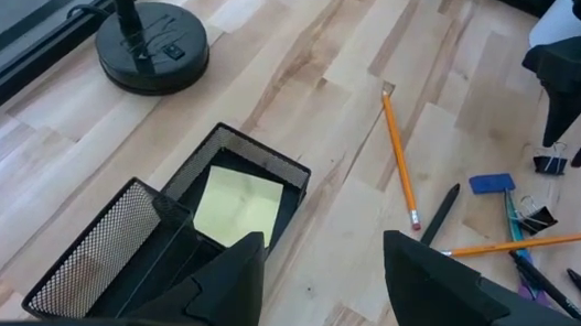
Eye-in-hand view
Please report the distance between the fingertips and the orange pencil at column 385, row 95. (Unit: meters) Digits only. Answer: 0.378
How far off is the black pen at column 525, row 268 from the fingertips in each gripper direction (meters)? Digits only. Use signs: + is right and down and forward. Answer: +0.222, +0.144, +0.209
Say how far the tool tip is from the black binder clip at column 549, row 164. (Unit: meters) Digits only. Answer: 0.430
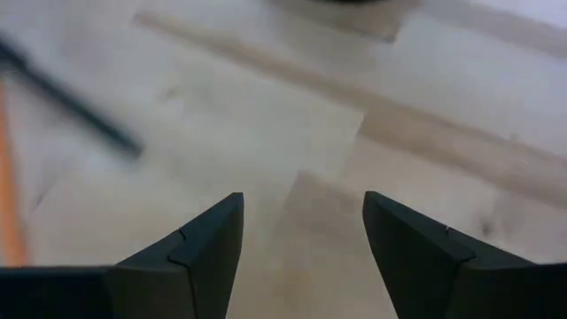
Please report the distance between the fingertips and the orange pencil at column 12, row 237. (Unit: meters) Digits only. Answer: 0.163
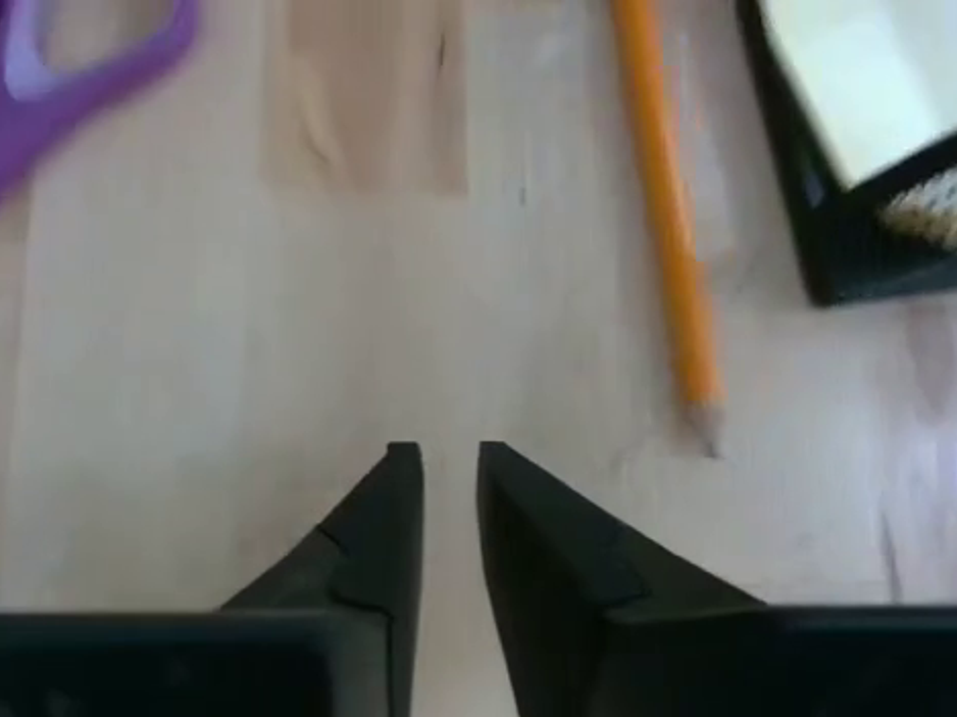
Please report the distance between the fingertips and the pencil at column 702, row 399. (Unit: meters) Digits only. Answer: 0.058
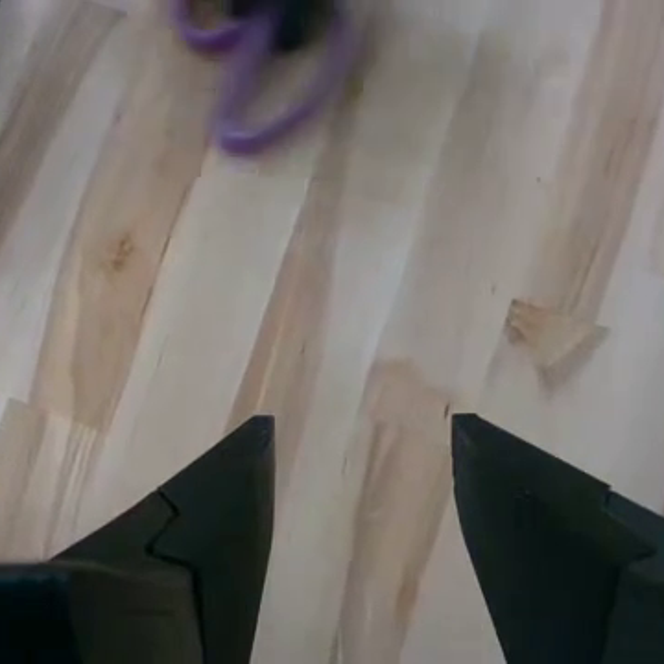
Please report the distance between the fingertips and the scissors at column 264, row 28. (Unit: meters) Digits only. Answer: 0.201
